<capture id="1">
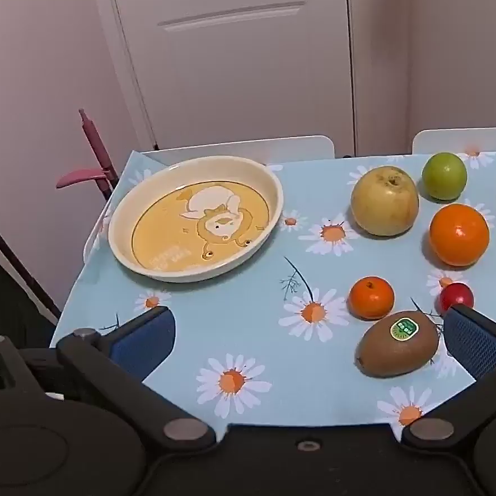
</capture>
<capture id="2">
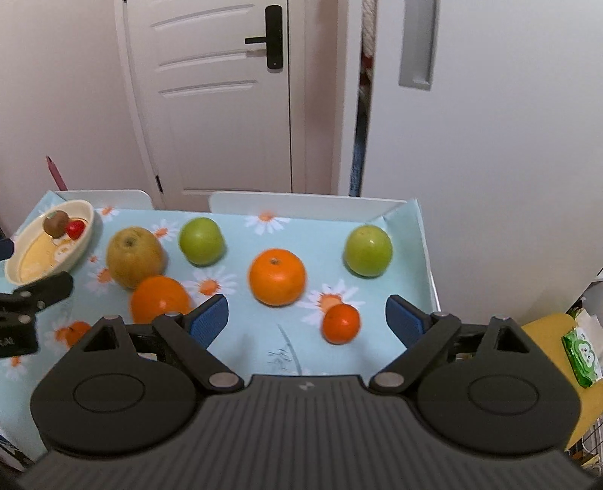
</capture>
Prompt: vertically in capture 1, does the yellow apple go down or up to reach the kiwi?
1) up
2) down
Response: 2) down

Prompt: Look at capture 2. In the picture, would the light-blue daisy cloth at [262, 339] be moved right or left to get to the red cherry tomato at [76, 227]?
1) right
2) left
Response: 2) left

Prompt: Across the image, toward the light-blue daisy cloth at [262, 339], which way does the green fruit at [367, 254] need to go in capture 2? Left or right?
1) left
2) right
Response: 1) left

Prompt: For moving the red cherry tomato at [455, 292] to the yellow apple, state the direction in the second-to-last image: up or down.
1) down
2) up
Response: 2) up

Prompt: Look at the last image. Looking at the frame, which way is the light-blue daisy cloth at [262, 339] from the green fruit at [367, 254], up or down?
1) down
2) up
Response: 1) down

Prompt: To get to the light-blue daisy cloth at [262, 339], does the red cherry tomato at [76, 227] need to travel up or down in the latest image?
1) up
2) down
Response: 2) down

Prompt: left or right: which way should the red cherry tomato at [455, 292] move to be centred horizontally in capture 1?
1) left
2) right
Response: 1) left

